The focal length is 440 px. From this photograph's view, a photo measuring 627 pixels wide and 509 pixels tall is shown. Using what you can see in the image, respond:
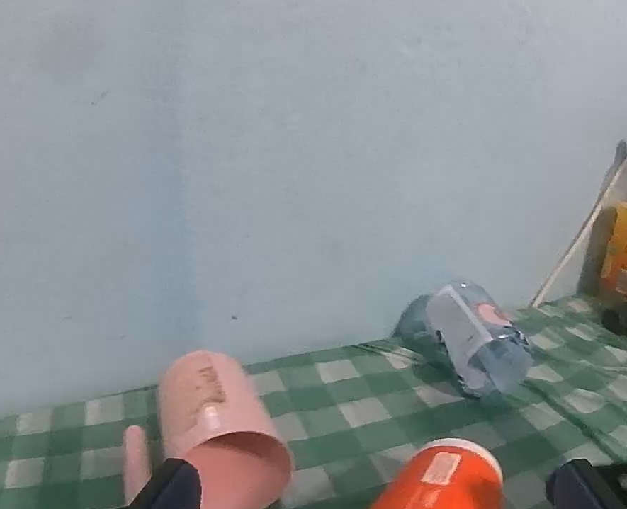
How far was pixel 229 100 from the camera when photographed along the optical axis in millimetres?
313

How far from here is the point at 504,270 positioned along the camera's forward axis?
18.66 inches

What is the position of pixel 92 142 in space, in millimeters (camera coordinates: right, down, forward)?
(-163, -88, 285)

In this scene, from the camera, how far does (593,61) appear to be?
0.412m

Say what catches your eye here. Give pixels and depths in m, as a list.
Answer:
- pink cup (220, 431): 0.207 m

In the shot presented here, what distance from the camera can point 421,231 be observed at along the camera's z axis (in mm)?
413

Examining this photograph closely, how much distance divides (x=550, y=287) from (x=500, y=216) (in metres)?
0.150

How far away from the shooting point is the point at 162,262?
0.336 metres

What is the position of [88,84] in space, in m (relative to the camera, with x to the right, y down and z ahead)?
(-0.164, -0.129, 0.269)

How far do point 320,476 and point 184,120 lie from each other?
0.885 ft

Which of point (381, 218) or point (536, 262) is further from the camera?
point (536, 262)

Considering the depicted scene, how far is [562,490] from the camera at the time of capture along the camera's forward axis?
3.30 inches

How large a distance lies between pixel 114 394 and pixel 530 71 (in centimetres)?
51.0

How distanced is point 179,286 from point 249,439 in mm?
145

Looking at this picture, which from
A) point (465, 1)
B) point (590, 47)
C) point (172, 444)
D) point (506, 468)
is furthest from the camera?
point (590, 47)

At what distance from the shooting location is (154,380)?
0.363 meters

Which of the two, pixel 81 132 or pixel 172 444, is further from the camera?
pixel 81 132

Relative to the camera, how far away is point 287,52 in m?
0.313
